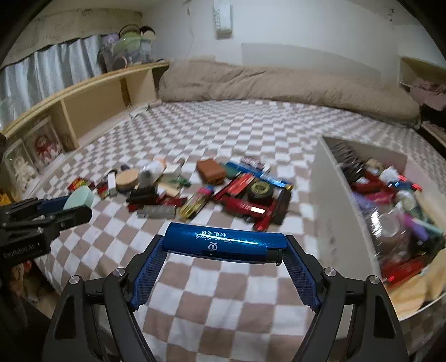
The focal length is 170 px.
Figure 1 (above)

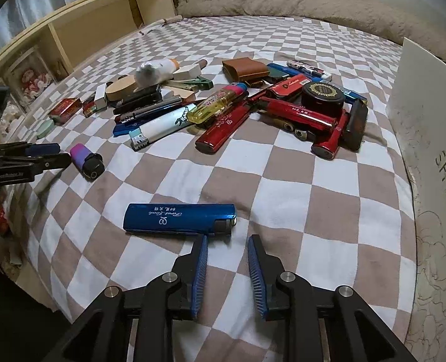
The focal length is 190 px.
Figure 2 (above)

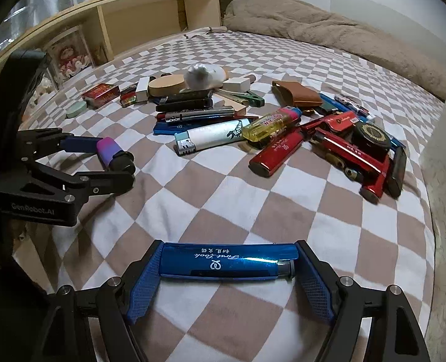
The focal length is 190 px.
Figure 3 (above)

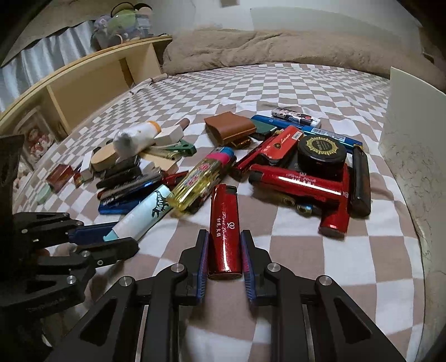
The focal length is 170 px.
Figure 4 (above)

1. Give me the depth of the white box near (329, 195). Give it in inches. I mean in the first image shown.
8.0 inches
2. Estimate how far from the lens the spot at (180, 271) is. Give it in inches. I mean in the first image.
8.3 inches
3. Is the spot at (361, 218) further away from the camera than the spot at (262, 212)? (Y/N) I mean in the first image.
N
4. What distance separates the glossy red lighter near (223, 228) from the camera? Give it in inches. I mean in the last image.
4.6 inches
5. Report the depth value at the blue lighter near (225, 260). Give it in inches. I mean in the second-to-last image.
3.9 inches
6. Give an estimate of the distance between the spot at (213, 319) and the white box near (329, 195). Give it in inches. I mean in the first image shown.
8.5 inches
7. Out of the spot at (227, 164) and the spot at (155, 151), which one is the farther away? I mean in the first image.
the spot at (155, 151)
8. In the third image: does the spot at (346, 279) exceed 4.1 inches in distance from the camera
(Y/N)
N
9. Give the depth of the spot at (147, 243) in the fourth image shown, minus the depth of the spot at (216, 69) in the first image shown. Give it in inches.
-30.4 inches
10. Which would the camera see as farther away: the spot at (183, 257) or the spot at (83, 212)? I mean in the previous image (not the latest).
the spot at (83, 212)
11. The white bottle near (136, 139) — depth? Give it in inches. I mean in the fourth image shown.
7.6 inches
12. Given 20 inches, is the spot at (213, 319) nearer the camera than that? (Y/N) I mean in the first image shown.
Y
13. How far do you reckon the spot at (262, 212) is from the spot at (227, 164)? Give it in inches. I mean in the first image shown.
6.7 inches
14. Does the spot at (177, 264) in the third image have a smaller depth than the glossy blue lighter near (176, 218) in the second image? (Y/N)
Y
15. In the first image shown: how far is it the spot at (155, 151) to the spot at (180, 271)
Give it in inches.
16.2 inches
